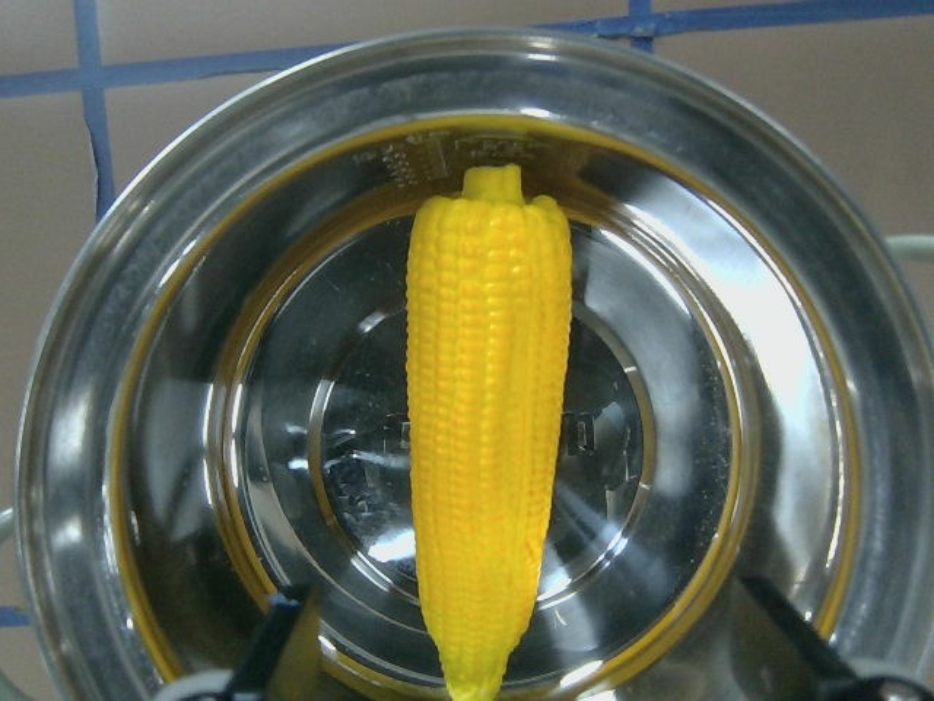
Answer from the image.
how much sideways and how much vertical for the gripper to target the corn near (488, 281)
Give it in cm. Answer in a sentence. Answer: For a straight-on approach to the corn, shift the end effector 0.7 cm left and 7.4 cm up.
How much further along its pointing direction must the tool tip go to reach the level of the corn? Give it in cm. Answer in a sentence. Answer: Counting only the direction the gripper points, the corn is ahead of the jaw tips by 5.5 cm.
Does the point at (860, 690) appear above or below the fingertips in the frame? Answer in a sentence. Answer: The point at (860, 690) appears below the fingertips in the frame.
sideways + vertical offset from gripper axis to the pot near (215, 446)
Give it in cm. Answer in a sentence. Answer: In the wrist camera view, aligning the jaws with the pot takes a move of 11.2 cm left and 1.1 cm up.
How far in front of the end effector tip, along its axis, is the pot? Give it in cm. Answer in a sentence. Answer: Along where the gripper points, the separation between its tips and the pot is 10.4 cm.
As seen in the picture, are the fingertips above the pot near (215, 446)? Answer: No.
